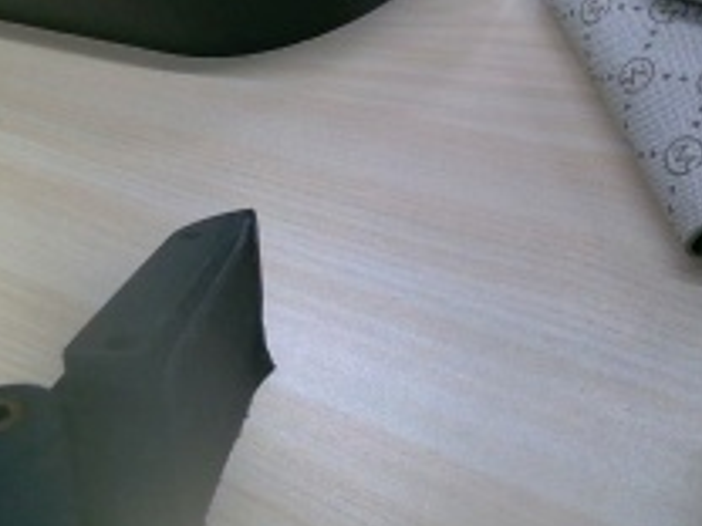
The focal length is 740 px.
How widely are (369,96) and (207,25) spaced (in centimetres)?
5.8

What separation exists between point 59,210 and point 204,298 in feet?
0.53

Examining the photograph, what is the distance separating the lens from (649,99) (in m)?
0.15

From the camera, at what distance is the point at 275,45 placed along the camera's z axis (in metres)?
0.23

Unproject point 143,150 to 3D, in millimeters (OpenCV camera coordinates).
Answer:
(-62, -34, 227)

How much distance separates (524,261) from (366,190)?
48 mm

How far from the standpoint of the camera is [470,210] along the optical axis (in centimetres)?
17.7

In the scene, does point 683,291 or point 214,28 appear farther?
point 214,28

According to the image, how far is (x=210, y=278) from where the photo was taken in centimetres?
8.4

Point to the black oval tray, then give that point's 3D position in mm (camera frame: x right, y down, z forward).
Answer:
(173, 1), at (-52, -78, 220)

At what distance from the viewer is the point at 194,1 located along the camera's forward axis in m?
0.22

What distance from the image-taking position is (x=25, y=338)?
0.20 meters

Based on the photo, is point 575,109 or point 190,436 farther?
point 575,109

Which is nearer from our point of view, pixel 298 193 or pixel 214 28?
pixel 298 193

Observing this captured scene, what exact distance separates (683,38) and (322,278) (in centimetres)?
10.1

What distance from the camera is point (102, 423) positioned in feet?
0.23

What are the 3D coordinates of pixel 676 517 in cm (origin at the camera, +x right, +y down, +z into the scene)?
(5.9, 4.6, 13.1)

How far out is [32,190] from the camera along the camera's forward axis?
234 mm
